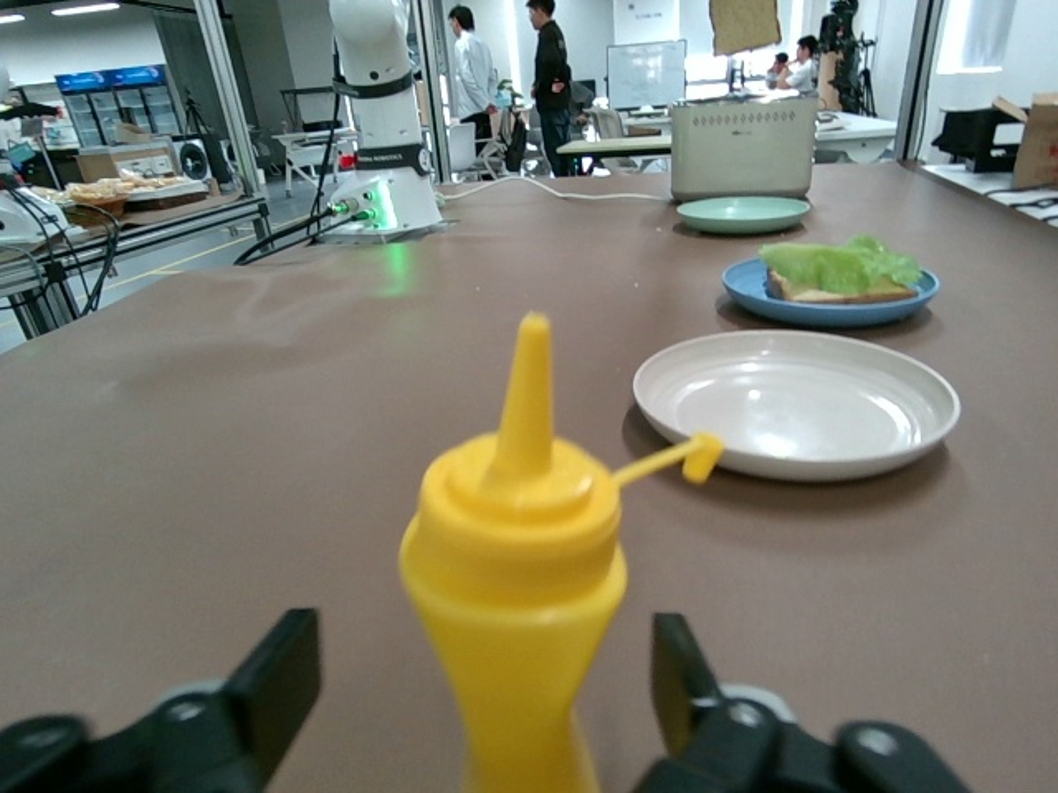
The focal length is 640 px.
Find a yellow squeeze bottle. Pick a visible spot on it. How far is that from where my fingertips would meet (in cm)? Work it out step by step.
Where the fingertips would meet: pixel (491, 632), depth ≈ 16.4 cm
Yellow squeeze bottle: pixel (513, 560), depth ≈ 11.0 cm
Ahead = object depth − fingertip depth = 11.0 − 16.4 = -5.4 cm
Right of the fingertips ≈ 0.7 cm
Down from the fingertips ≈ -3.2 cm
Straight-line distance = √(ahead² + right² + down²) = √((-5.4)² + 0.7² + (-3.2)²) = 6.3 cm
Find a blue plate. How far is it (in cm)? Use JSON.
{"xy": [744, 280], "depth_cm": 67.8}
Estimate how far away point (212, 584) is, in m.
0.322
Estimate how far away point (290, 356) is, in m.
0.611
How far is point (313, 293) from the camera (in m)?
0.813
